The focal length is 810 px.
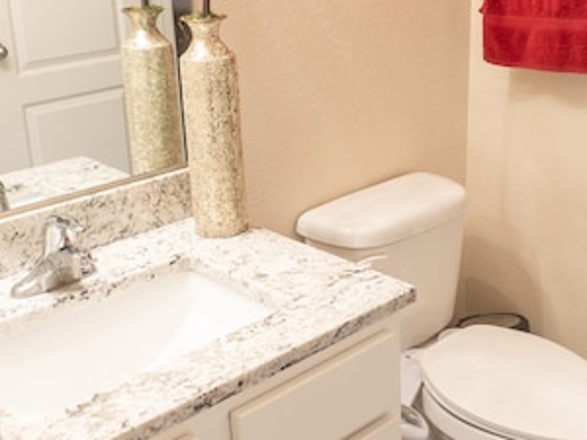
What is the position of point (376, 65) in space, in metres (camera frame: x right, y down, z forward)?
(0.20, -0.36, 1.88)

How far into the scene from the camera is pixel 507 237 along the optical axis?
7.37 ft

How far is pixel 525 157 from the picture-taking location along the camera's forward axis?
2.13 meters

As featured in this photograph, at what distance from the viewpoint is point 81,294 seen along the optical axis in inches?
52.8

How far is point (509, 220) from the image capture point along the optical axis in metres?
2.23

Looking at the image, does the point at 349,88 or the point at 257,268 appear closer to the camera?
the point at 257,268

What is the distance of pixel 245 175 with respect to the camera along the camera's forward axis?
164 centimetres

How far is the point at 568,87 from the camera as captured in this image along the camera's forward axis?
6.54 feet

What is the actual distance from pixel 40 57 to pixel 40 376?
531 mm

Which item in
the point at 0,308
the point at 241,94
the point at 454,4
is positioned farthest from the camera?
the point at 454,4

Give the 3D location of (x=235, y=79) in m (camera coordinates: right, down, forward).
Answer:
(-0.10, -0.25, 1.43)

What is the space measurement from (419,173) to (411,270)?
323 millimetres

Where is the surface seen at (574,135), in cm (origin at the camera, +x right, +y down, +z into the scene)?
(72, -21, 202)

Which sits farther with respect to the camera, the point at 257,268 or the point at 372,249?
the point at 372,249

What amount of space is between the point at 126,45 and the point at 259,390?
0.70 metres

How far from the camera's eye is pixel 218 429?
1117 mm

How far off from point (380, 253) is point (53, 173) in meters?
0.68

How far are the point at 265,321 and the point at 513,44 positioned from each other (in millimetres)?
1102

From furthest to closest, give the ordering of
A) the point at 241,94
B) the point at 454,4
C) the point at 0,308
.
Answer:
the point at 454,4, the point at 241,94, the point at 0,308

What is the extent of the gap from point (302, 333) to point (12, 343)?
450mm

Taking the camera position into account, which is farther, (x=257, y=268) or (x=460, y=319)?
(x=460, y=319)

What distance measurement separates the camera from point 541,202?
214 centimetres

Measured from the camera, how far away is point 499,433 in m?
1.62
